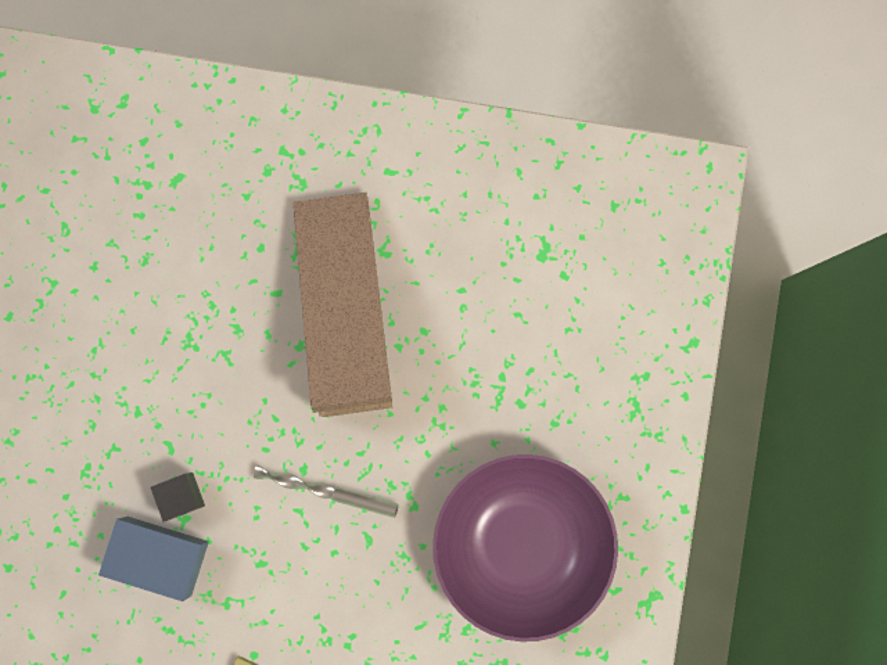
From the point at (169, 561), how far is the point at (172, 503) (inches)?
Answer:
About 1.7 inches.
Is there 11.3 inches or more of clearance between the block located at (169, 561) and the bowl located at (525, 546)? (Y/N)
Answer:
N.
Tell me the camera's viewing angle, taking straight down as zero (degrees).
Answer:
About 5 degrees.
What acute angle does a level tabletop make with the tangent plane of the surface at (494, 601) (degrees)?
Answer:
About 42 degrees.
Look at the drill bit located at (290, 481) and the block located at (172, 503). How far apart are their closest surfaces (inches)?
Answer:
About 1.7 inches.
